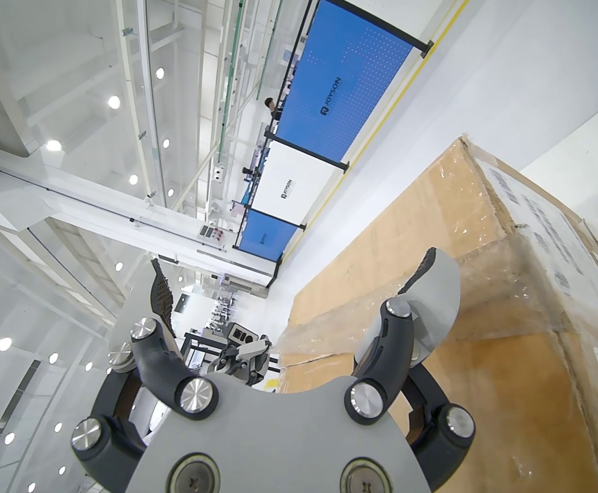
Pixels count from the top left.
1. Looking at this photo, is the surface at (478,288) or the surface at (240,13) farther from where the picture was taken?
The surface at (240,13).
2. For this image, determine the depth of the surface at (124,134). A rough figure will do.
3.5 m.
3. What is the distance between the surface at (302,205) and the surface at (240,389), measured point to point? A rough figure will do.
3.4 m.
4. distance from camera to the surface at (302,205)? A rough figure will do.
3.4 m.
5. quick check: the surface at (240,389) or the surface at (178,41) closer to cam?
The surface at (240,389).
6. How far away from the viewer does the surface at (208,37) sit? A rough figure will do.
3.7 m.
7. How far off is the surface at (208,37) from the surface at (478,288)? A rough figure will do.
5.4 m.
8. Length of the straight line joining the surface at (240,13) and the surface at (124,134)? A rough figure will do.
2.7 m.
